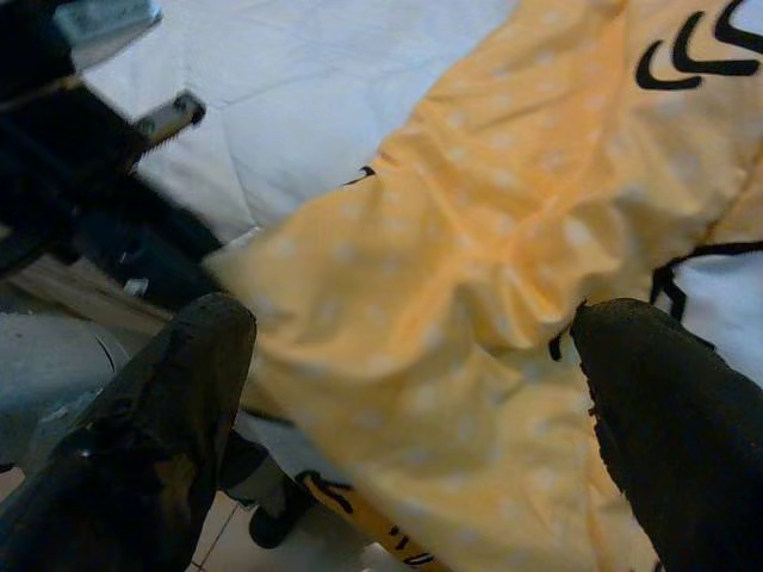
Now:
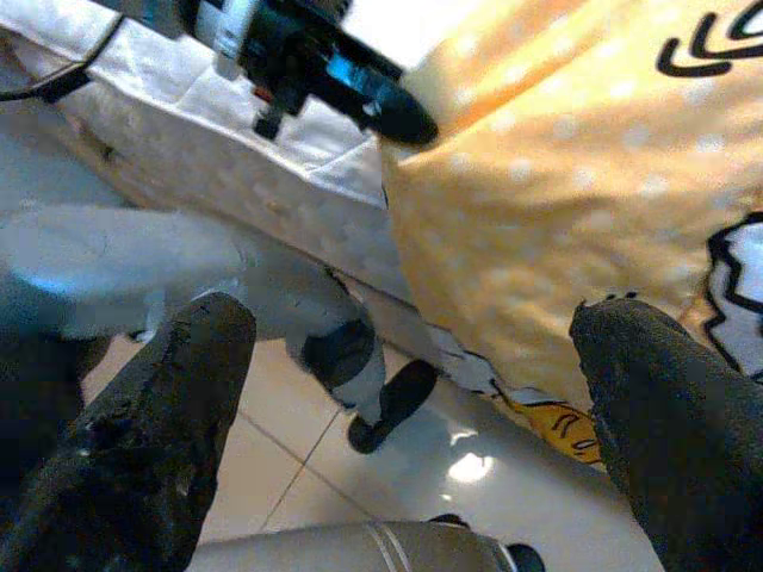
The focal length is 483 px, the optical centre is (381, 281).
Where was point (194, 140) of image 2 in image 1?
hidden
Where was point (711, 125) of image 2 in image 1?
[577, 243]
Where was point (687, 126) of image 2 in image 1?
[557, 243]
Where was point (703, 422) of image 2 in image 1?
on the gripper
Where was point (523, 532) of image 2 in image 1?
out of view
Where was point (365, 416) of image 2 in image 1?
[267, 508]
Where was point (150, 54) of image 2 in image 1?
hidden
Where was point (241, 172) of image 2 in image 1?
hidden
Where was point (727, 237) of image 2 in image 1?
hidden
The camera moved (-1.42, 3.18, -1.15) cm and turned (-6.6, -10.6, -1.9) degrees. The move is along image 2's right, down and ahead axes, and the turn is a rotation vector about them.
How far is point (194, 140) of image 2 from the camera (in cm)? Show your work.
Match in image 1: hidden, so can't triangulate
Estimated depth: about 58.6 cm
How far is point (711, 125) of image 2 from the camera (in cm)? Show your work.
Match in image 1: (577, 243)
Lens distortion: small
With the camera's turn undone = (577, 243) rotated by (6.6, 10.6, 1.9) degrees = (698, 188)
Shift in y = 188 - 125 = 63 px
Pixels from centre = 188 - 281 = -93 px
Depth = (focal length * move down - pixels from centre * move ahead) / shift = (483 * 3.18 - (-93) * (-1.15)) / 63 = (1535.94 - 106.95) / 63 = 1428.99 / 63 = 22.7 cm
